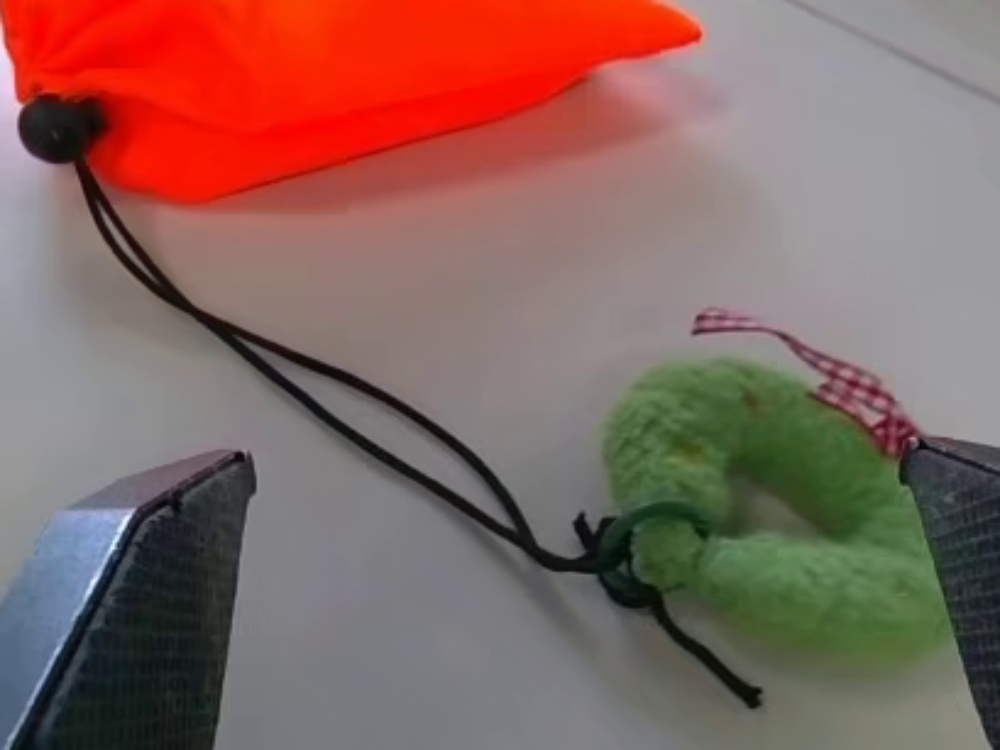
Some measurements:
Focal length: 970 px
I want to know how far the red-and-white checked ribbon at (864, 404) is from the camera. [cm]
It's 19.4 cm away.
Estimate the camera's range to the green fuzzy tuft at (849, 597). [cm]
About 16.3 cm from the camera.
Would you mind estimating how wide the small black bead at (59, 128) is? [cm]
2.0 cm or so.
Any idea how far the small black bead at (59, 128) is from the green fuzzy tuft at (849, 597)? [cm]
Just about 20.3 cm.
